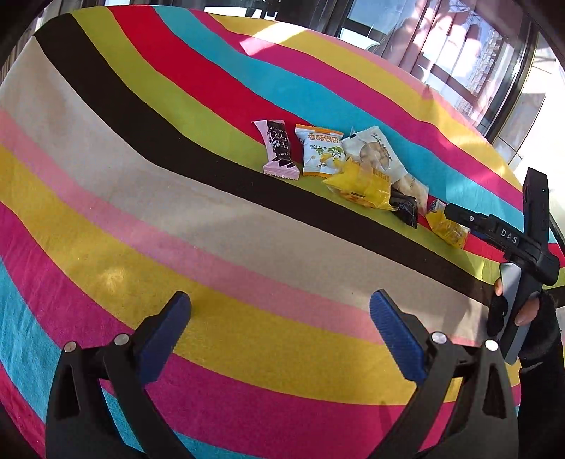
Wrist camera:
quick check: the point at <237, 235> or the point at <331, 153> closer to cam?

The point at <237, 235>

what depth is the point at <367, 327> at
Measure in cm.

13.6 centimetres

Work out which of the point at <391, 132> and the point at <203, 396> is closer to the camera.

The point at <203, 396>

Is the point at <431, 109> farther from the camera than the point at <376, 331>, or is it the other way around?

The point at <431, 109>

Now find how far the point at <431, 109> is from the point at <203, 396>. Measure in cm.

41.8 centimetres

